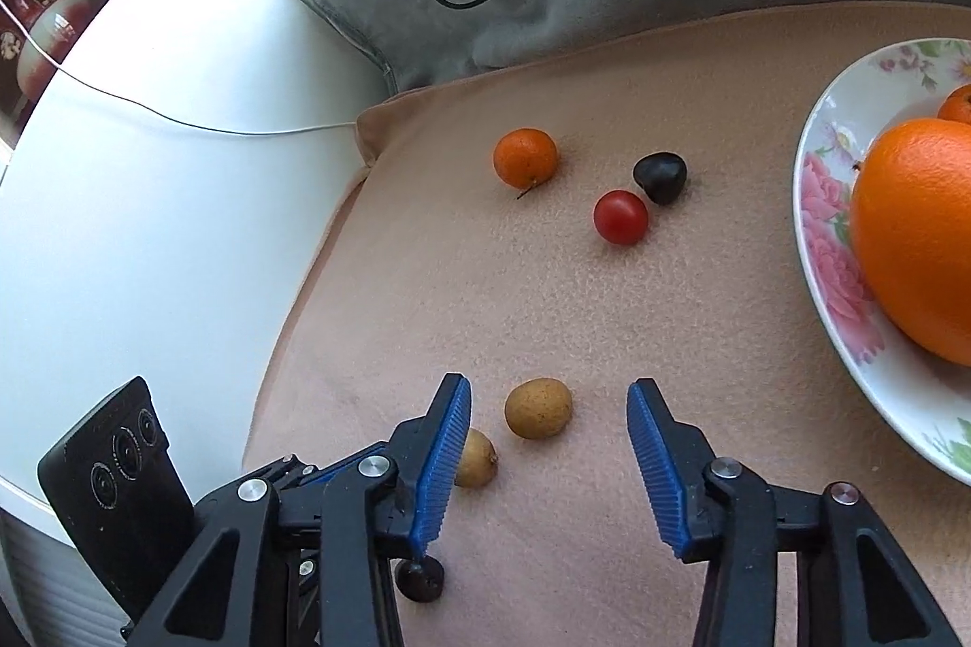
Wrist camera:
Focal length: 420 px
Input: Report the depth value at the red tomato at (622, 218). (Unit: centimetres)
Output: Its depth is about 18.0 centimetres.
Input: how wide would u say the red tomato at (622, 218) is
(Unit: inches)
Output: My estimate is 1.0 inches.
